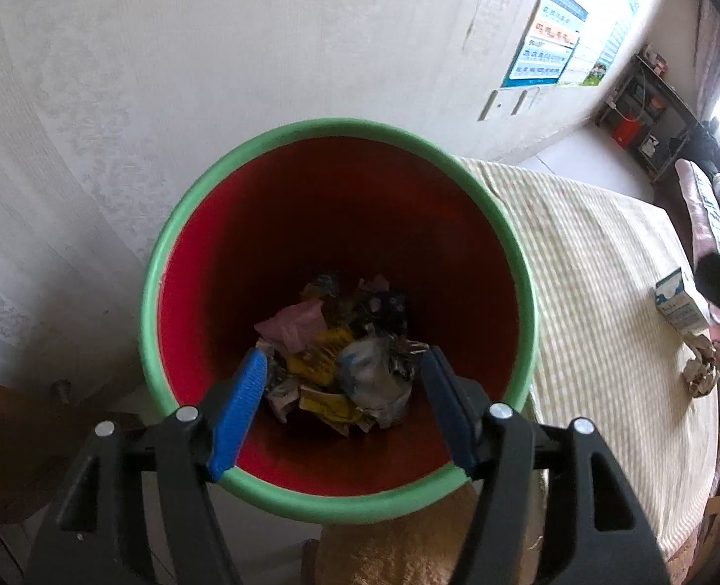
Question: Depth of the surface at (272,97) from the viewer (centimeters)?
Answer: Maybe 24.8 centimeters.

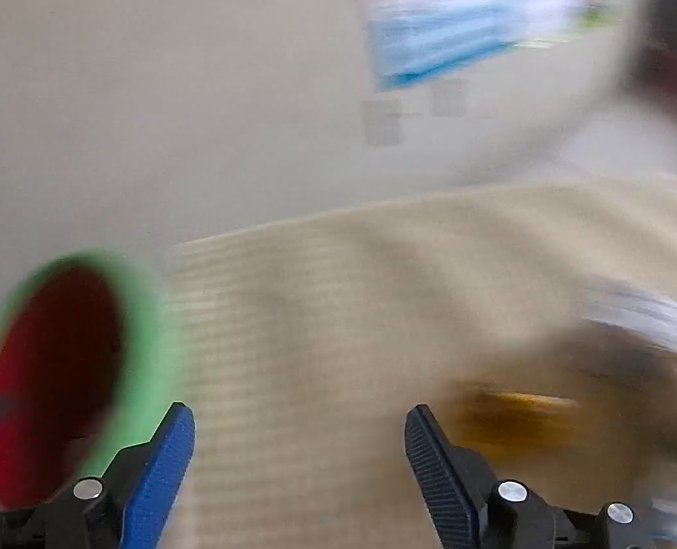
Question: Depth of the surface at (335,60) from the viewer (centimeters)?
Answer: Maybe 49.4 centimeters.

